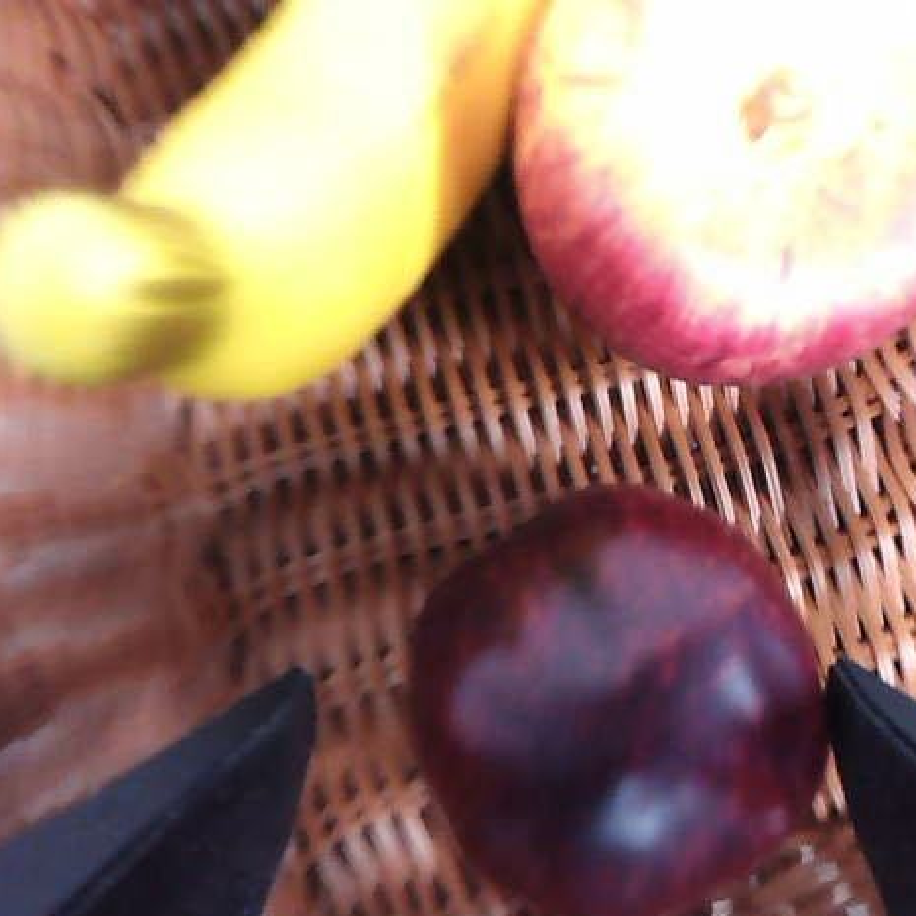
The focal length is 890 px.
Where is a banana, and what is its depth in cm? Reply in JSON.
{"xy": [243, 219], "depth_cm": 10.0}
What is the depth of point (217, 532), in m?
0.163
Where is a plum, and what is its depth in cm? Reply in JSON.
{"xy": [619, 706], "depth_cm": 10.7}
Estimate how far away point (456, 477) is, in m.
0.170
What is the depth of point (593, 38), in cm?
11.6
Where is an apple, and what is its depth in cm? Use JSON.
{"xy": [769, 180], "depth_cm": 11.4}
